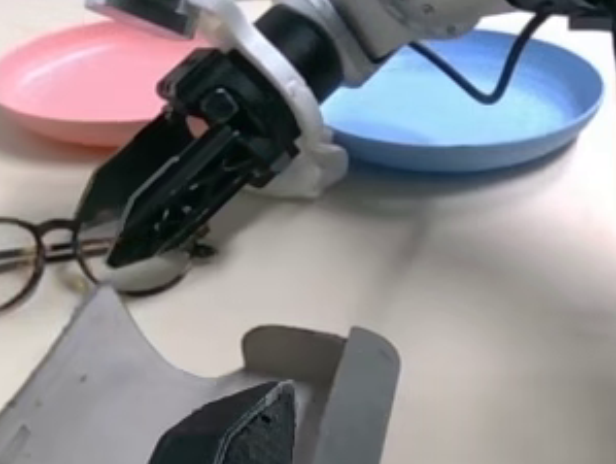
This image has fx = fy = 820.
Question: camera distance: point (322, 21) less than point (108, 335)?
Answer: No

Question: I want to know how far point (503, 244) is from the camera. Answer in m.
Answer: Seen from the camera, point (503, 244) lies at a depth of 0.395 m.

Question: Let me check the distance from point (534, 114) to point (322, 21). Answer in m.
Answer: distance from point (534, 114) to point (322, 21) is roughly 0.173 m

Question: If I'm looking through this camera, how far away is point (184, 108)? Answer in m.
Answer: The scene depth at point (184, 108) is 0.381 m.

